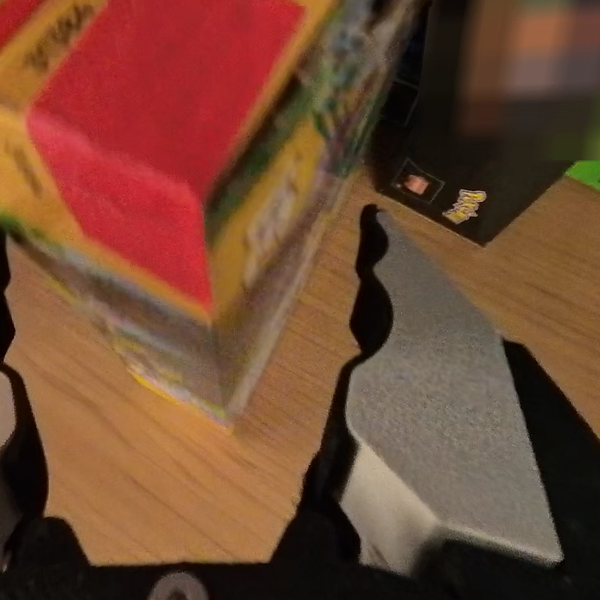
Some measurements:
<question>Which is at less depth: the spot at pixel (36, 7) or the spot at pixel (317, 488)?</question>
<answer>The spot at pixel (36, 7).</answer>
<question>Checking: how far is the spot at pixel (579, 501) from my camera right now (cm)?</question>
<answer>Roughly 7.5 centimetres.</answer>
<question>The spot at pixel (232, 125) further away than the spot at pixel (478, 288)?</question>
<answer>No.</answer>
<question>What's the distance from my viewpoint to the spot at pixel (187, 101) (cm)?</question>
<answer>Roughly 5.9 centimetres.</answer>
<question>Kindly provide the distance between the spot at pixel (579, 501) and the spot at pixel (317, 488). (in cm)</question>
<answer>Roughly 23.0 centimetres.</answer>
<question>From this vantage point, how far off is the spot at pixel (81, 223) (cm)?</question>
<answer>Roughly 7.7 centimetres.</answer>
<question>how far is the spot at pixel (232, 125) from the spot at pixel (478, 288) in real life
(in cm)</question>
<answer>Roughly 31.4 centimetres.</answer>
